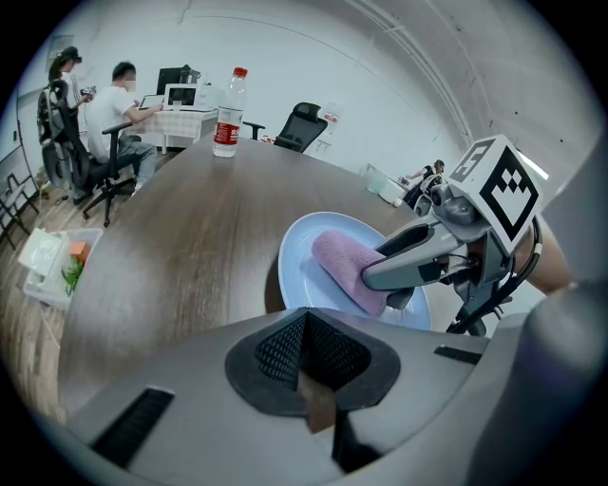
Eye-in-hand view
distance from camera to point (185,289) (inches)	4.5
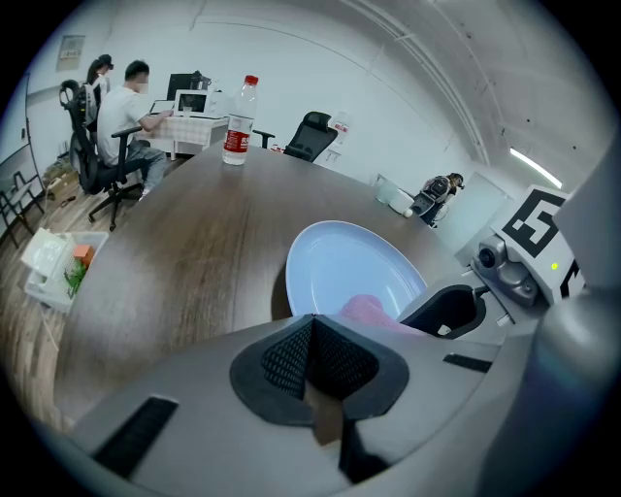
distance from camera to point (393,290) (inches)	8.8
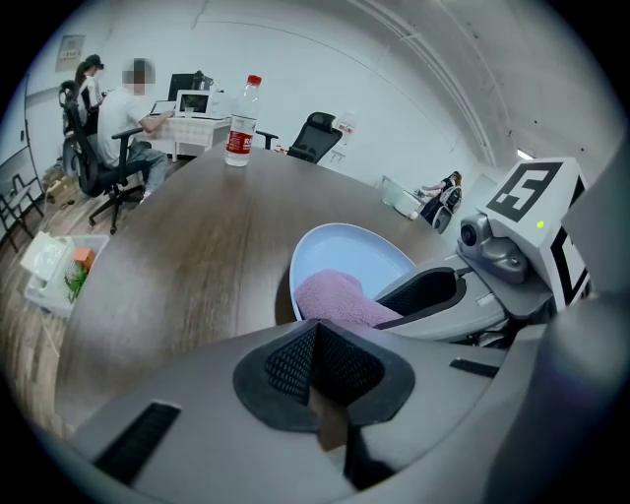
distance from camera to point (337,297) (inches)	4.7
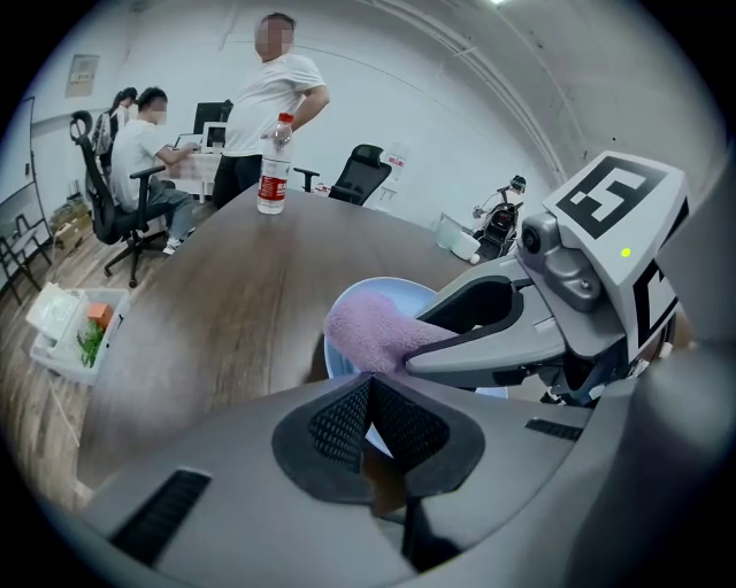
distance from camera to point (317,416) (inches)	2.2
